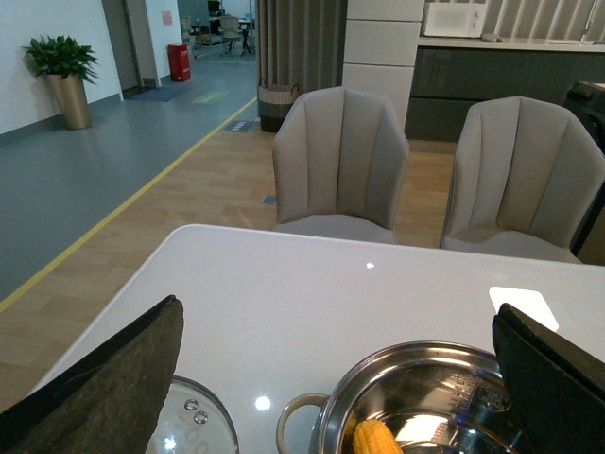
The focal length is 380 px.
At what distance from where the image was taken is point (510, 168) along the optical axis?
1317 mm

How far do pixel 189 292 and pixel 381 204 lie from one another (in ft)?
3.03

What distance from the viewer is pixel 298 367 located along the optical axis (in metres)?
0.53

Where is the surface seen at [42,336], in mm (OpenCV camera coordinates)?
(-1099, 438, 1585)

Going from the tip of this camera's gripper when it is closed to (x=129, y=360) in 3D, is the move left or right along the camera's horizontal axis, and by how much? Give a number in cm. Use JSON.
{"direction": "left", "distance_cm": 4.3}

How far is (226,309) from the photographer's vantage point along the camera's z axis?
2.069ft

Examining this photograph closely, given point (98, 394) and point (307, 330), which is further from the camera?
point (307, 330)

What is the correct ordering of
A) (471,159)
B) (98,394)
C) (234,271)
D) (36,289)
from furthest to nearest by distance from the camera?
(36,289), (471,159), (234,271), (98,394)

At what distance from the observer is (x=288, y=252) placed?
77.9cm

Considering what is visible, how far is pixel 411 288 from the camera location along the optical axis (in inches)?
26.66

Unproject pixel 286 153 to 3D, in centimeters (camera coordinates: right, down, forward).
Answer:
(-5.2, -28.7, 137.0)

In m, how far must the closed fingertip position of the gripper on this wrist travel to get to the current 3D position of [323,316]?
0.53

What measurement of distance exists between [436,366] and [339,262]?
39.0 centimetres

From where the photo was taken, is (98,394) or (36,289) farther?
(36,289)

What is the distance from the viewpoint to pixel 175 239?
0.82 meters

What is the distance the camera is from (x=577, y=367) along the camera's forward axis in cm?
7.4

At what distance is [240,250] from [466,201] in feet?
2.97

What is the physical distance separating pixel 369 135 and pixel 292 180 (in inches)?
12.73

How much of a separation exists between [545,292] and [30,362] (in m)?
1.74

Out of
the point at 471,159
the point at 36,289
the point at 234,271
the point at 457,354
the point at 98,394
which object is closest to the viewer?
the point at 98,394

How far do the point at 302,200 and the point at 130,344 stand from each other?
4.677ft

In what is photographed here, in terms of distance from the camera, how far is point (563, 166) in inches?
48.83

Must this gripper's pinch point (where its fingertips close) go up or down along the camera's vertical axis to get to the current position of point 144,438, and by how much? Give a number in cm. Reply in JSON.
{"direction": "down", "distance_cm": 2.4}

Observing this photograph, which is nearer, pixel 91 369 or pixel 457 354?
pixel 91 369

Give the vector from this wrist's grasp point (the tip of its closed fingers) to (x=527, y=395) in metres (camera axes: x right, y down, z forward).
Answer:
(0.043, 0.016, -0.016)

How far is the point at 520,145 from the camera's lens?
1.28 metres

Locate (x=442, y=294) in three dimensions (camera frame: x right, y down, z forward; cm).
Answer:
(25.0, 10.9, 66.5)
